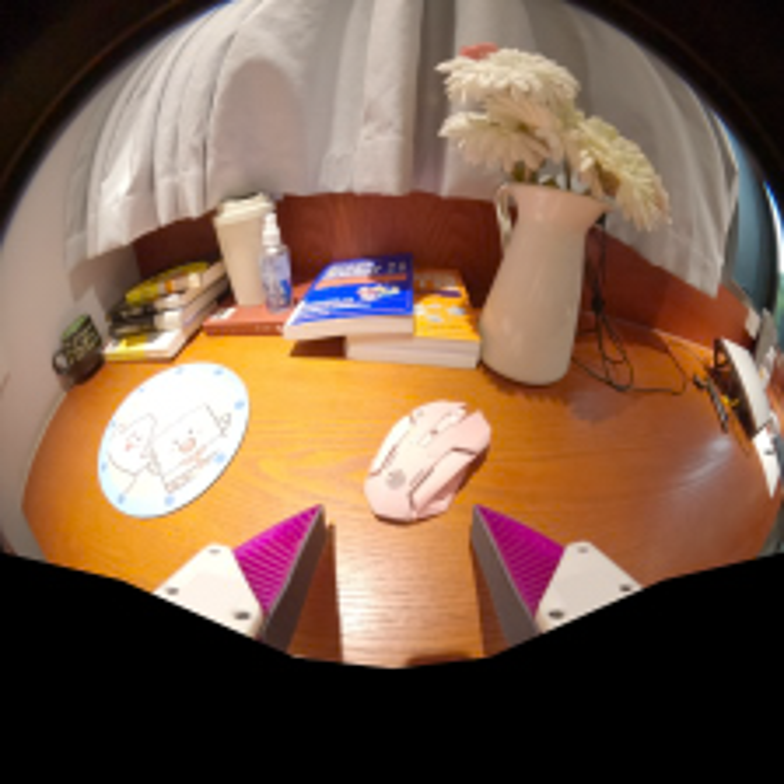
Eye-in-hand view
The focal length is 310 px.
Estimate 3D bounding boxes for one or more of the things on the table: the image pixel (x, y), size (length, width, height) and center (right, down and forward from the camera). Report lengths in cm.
pink computer mouse: [421, 463]; [11.2, 6.3, 3.8]; [2.8, 5.2, 22.9] cm

